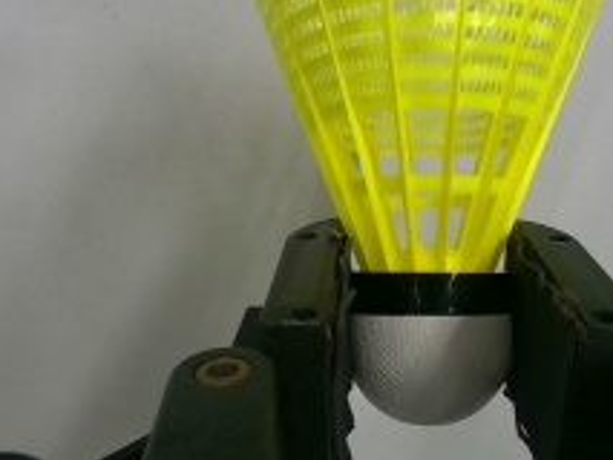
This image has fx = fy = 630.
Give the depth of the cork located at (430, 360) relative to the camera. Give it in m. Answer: 0.080
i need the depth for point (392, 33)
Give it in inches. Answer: 2.8
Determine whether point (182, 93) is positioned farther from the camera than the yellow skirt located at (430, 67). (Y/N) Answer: Y.
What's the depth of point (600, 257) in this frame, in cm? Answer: 17.1
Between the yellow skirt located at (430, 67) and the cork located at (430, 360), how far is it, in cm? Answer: 3.7
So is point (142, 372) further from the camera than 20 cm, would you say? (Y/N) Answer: N.
